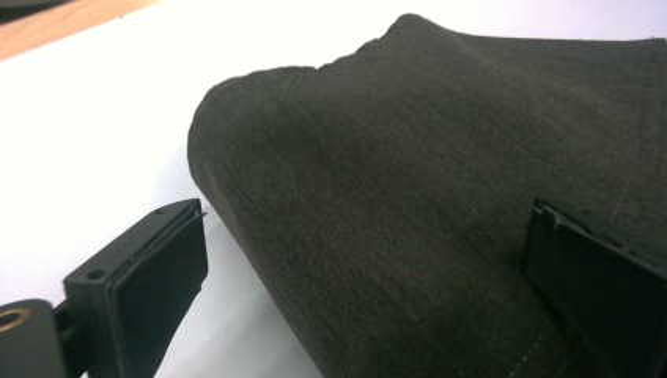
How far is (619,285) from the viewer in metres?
0.063

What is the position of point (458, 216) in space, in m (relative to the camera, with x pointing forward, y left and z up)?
(0.100, -0.037, -0.008)

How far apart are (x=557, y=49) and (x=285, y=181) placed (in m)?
0.130

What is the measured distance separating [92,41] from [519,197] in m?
0.284

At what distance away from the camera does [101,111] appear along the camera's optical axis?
7.81 inches

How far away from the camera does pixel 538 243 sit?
7.9cm

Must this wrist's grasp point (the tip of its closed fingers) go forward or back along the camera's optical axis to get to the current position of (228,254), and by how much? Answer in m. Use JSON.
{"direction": "forward", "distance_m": 0.035}

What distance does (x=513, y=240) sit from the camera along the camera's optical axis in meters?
0.085

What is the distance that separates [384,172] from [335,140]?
1.9 cm

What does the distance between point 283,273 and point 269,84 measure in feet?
0.197

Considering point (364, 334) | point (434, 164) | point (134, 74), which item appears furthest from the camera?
point (134, 74)

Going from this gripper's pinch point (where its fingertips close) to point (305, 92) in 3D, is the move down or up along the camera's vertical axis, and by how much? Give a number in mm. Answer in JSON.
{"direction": "up", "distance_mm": 39}

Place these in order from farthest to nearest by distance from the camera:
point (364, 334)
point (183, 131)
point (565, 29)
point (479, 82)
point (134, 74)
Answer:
1. point (565, 29)
2. point (134, 74)
3. point (183, 131)
4. point (479, 82)
5. point (364, 334)

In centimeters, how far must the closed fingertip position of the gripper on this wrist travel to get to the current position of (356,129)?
2.7

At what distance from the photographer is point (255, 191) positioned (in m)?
0.104

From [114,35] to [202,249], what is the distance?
23.2cm

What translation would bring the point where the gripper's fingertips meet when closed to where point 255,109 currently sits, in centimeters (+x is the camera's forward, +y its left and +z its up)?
(0.1, 3.6, 3.4)

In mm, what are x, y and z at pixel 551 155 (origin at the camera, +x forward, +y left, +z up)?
(109, -70, 11)

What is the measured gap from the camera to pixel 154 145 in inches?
7.22

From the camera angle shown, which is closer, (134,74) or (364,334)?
(364,334)

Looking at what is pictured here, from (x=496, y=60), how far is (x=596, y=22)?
178 millimetres

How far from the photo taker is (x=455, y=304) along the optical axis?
8.7 cm

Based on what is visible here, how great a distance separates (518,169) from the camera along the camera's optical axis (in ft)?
0.354

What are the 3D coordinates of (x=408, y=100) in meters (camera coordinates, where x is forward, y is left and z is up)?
(0.125, -0.027, 0.033)

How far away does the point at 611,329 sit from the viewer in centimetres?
6.5

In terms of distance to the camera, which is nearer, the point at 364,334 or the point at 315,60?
the point at 364,334

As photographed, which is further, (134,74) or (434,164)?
(134,74)
